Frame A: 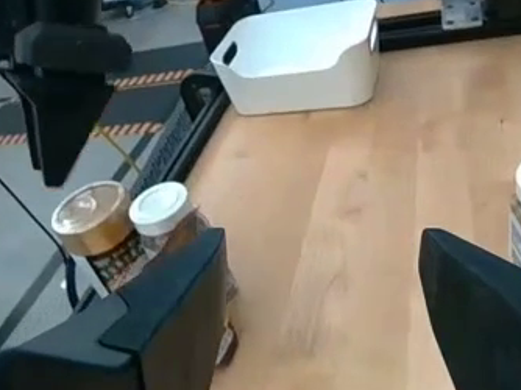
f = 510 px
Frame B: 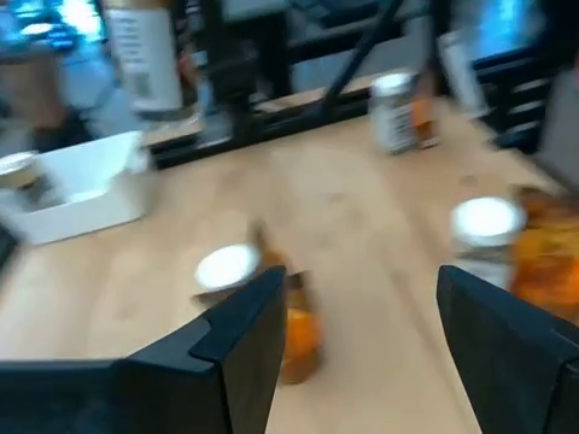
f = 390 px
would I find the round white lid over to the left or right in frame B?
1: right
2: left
1
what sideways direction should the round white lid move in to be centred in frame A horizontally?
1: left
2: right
2
